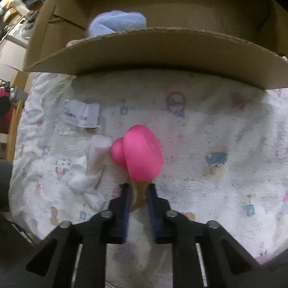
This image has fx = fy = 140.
(1) I'd like the distance from the camera to the spot at pixel column 36, row 202.
Solution: 157 millimetres.
(2) Determine the distance from the spot at pixel column 71, row 97 to the cardboard box located at column 162, row 54.
Solution: Just about 133 millimetres.
(3) Estimate the distance between the camera and the cardboard box located at column 162, row 54.
Solution: 98 millimetres from the camera.
(4) Can you see whether the spot at pixel column 39, row 218 or the glossy pink heart-shaped toy located at column 141, row 153 is farther from the camera?
Solution: The more distant is the spot at pixel column 39, row 218.
(5) What's the depth to the spot at pixel column 71, row 97?
Solution: It's about 163 millimetres away.
